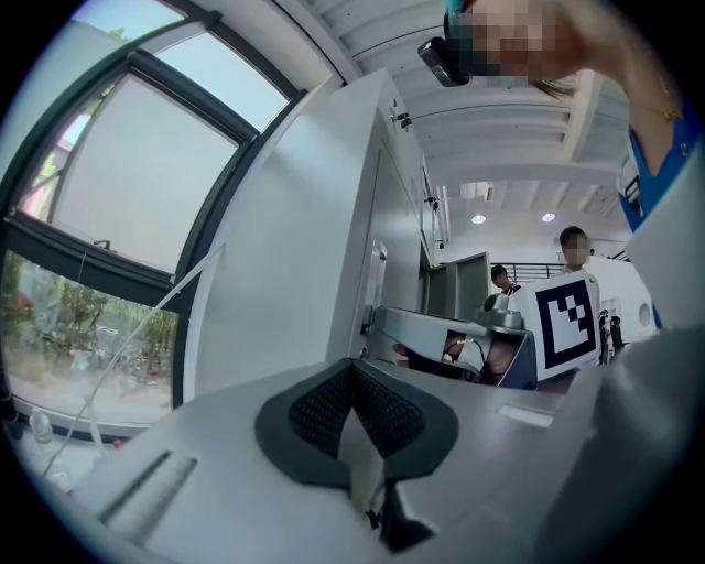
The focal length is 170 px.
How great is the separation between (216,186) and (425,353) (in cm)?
94.2

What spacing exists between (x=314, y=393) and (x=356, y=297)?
99 mm

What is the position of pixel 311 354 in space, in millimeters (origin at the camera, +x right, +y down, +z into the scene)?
(-38, 68, 142)

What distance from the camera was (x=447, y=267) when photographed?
56.1 cm

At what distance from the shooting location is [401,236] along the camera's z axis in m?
0.282

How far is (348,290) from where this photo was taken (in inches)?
5.86

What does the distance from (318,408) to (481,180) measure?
7.333ft

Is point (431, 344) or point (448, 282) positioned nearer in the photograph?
point (431, 344)

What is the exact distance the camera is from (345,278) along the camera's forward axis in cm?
14.6

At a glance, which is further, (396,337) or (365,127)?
(365,127)

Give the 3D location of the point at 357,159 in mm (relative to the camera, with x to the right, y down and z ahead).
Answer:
(6, -151, 181)

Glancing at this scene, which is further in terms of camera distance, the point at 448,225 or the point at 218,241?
the point at 448,225

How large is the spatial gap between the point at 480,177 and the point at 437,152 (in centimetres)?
54.4

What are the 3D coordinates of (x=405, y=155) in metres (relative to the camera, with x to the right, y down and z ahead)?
(0.127, -0.300, 0.336)

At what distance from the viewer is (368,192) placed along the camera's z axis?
0.590 feet

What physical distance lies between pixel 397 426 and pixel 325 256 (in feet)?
0.469

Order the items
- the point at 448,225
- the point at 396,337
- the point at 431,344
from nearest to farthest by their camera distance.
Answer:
the point at 431,344
the point at 396,337
the point at 448,225

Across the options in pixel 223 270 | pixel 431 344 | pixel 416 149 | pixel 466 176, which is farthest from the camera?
pixel 466 176

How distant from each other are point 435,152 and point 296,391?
224.0 centimetres

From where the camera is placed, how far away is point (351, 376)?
9.8 cm

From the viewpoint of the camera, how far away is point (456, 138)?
122.9 centimetres

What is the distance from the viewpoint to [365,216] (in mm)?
173

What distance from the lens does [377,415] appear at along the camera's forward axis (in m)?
0.078
